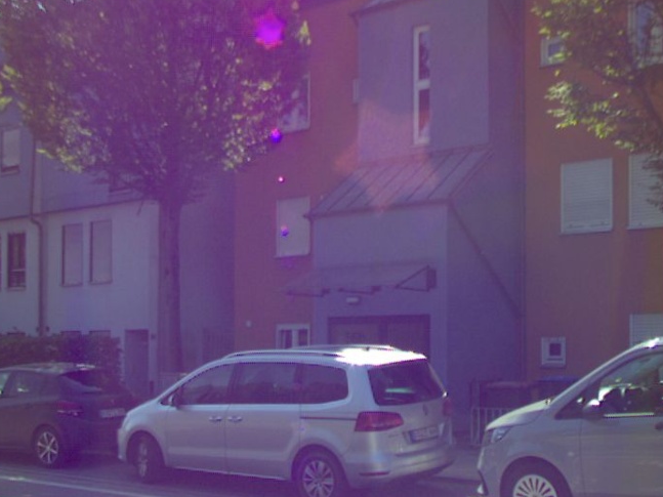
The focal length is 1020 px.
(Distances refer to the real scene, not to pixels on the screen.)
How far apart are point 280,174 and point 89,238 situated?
18.9 feet

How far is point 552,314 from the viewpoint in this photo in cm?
1868

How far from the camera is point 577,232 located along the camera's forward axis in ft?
60.8

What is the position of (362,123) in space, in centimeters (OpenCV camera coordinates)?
(62, -251, 2162)

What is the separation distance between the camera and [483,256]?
1779 centimetres

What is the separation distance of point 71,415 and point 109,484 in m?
1.36

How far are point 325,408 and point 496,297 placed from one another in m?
7.50

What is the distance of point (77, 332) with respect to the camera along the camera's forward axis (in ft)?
83.9

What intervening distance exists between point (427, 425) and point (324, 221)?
7.98 metres

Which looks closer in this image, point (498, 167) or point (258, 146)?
point (498, 167)

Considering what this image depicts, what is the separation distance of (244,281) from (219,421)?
11.2 meters

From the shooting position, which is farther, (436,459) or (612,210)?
(612,210)

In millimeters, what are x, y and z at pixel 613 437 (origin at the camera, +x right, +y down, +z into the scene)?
(2576, 1689, 9416)

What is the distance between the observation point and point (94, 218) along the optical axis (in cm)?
2547

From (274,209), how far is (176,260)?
11.0 feet

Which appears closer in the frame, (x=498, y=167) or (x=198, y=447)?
(x=198, y=447)

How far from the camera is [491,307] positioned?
1796 cm

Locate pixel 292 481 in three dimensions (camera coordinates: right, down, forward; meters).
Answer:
(-0.45, 2.58, 11.51)

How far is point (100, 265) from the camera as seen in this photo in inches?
994

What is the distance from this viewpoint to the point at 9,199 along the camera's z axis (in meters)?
27.3

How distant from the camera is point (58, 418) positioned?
14.4 m

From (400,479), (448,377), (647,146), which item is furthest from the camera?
(647,146)

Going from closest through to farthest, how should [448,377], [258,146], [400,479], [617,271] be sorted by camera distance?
1. [400,479]
2. [448,377]
3. [617,271]
4. [258,146]
